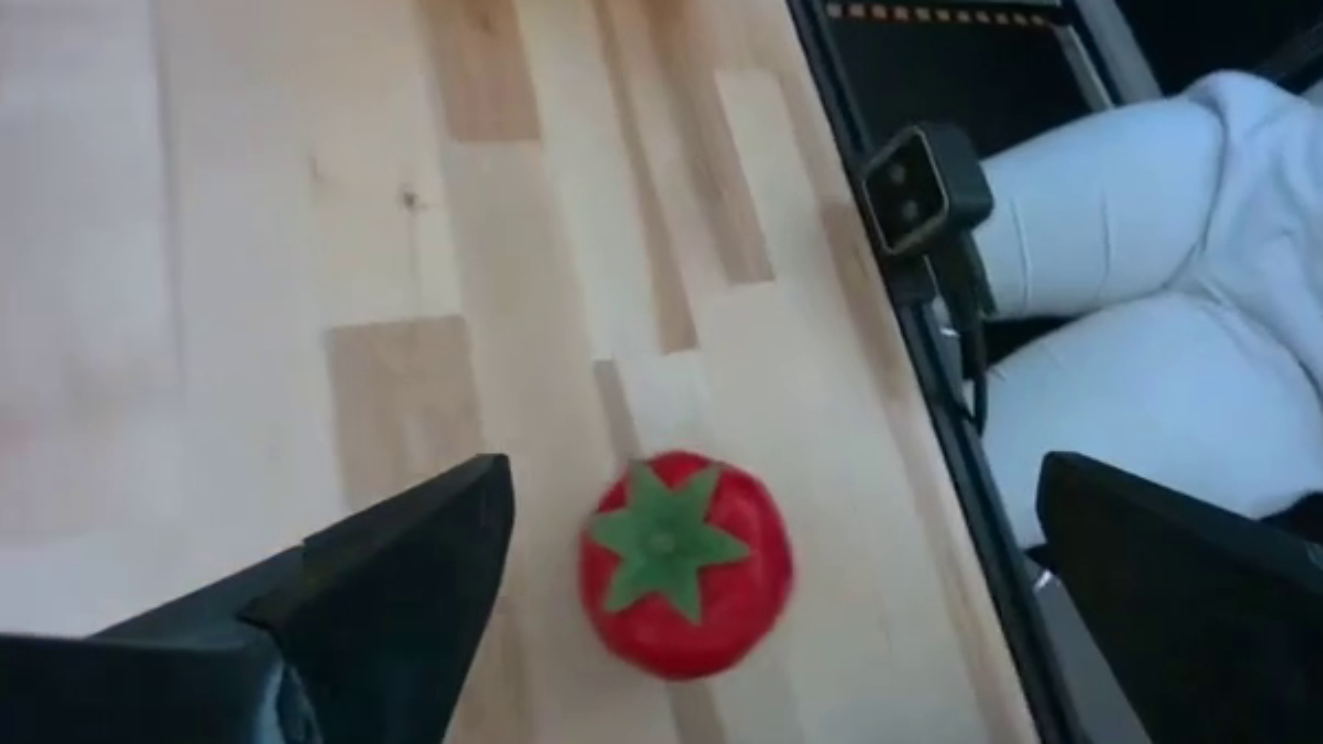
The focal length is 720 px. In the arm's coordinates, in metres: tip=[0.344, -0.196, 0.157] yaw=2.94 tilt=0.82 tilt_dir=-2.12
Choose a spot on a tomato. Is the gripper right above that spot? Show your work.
Tomato: pixel (683, 553)
Going straight down, the gripper lands at: (623, 574)
Offset right in the picture ≈ 0.015 m
Offset up in the picture ≈ 0.005 m
Picture right, in the arm's axes = (cos(yaw), sin(yaw)) = (cos(2.94), sin(2.94)) = (-0.980, 0.200)
Picture up, in the arm's axes = (-sin(yaw), cos(yaw)) = (-0.200, -0.980)
Move = offset right × picture right + offset up × picture up = 0.015 × (-0.980, 0.200) + 0.005 × (-0.200, -0.980) = (-0.016, -0.002) m
Goal = tip + move = (0.344, -0.196) + (-0.016, -0.002) = (0.328, -0.198) m
Length of the move = √((-0.016)² + (-0.002)²) = 0.016 m
Lined up (within 0.02 m)? 0.016 < 0.02, so yes
